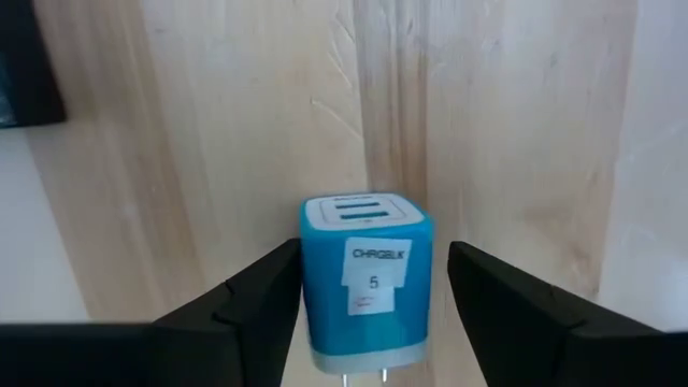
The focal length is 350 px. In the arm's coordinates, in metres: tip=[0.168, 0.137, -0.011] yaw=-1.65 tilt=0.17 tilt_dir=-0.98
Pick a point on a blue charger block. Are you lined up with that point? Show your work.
Blue charger block: at (367, 230)
Spot straight below the gripper: (377, 254)
Offset right in the image: about -0.008 m
Offset up in the image: about 0.017 m
Image right, in the arm's axes = (cos(yaw), sin(yaw)) = (cos(-1.65), sin(-1.65)) = (-0.079, -0.997)
Image up, in the arm's axes = (-sin(yaw), cos(yaw)) = (0.997, -0.079)
Move = offset right * image right + offset up * image up = -0.008 * (-0.079, -0.997) + 0.017 * (0.997, -0.079) = (0.018, 0.007) m
Goal = tip + move = (0.168, 0.137) + (0.018, 0.007) = (0.186, 0.144) m
Length of the move = sqrt(0.018^2 + 0.007^2) = 0.019 m
Lined up (within 0.02 m)? 0.019 < 0.02, so yes
